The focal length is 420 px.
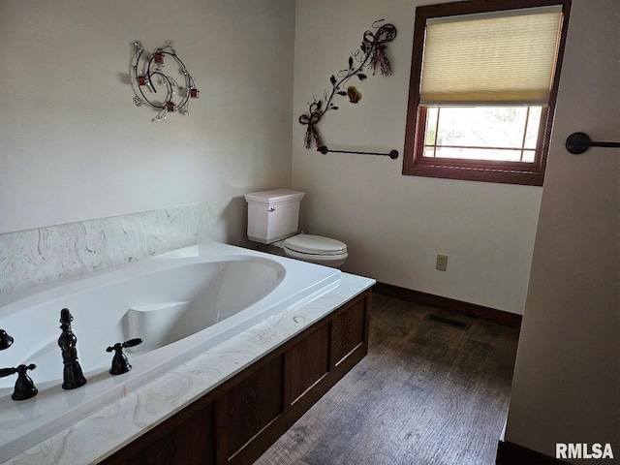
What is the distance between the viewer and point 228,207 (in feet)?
9.80

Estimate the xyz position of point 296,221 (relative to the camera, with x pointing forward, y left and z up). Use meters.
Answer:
(3.34, 0.10, 0.09)

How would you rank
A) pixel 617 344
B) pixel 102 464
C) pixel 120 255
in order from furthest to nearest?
pixel 120 255 → pixel 617 344 → pixel 102 464

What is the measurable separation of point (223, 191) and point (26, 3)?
1464 millimetres

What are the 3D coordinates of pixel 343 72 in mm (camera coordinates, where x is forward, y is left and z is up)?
(3127, -249, 1194)

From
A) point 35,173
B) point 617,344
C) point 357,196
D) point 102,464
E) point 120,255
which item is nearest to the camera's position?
point 102,464

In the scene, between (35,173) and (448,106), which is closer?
(35,173)

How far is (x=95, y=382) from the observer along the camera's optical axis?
48.7 inches

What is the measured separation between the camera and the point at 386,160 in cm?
307

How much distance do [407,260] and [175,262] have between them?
5.46ft

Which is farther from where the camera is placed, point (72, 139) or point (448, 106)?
point (448, 106)

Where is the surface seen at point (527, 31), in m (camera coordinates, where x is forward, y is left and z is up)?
(2.43, -1.26, 1.16)

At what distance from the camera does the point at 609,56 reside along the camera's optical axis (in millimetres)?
1267

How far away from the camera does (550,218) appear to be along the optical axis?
4.69ft

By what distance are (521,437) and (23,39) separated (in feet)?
8.47

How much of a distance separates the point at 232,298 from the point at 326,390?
73 cm

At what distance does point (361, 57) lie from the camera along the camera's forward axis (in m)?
3.02

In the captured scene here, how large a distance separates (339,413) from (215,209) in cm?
160

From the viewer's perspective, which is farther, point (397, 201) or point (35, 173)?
point (397, 201)

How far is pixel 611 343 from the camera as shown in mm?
1384

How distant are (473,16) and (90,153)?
2.34m

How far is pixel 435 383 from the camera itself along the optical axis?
2.14 meters

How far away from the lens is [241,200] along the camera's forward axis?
309cm
